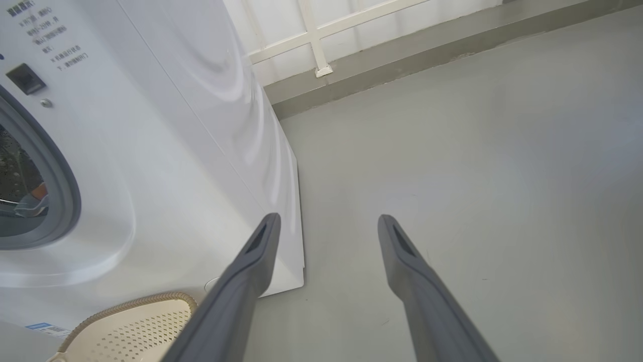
How much distance separates the camera from the spot at pixel (511, 92) (centimeters)? Number only.
64.4

How much distance separates the camera from the spot at pixel (52, 186) (centimeters)? Number only.
26.3

How much distance separates the camera from the spot at pixel (76, 150) (centimeters)? Number only.
24.0

How much distance separates the camera from the spot at pixel (135, 39) (centimeters)? Number only.
20.1

How much distance separates the camera from the spot at pixel (573, 268) (centimeters)? Number only.
32.7

